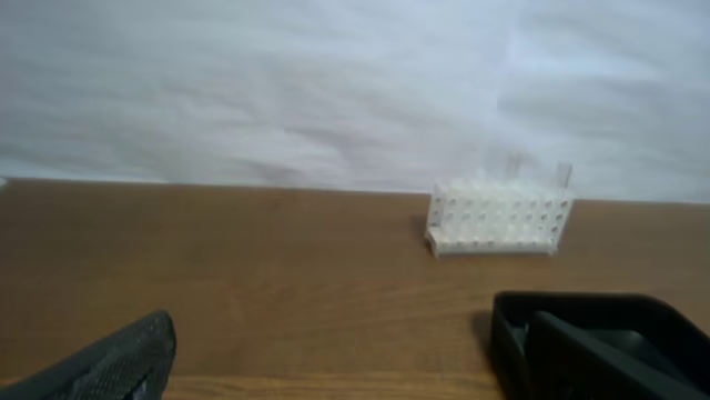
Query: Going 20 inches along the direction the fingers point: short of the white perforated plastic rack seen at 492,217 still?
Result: No
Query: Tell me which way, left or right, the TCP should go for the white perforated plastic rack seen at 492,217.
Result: Right
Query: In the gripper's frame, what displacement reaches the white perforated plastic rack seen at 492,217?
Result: 7.0 inches to the right; 6.0 inches down; 13.5 inches forward
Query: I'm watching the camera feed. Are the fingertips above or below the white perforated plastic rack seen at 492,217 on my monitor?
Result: Below
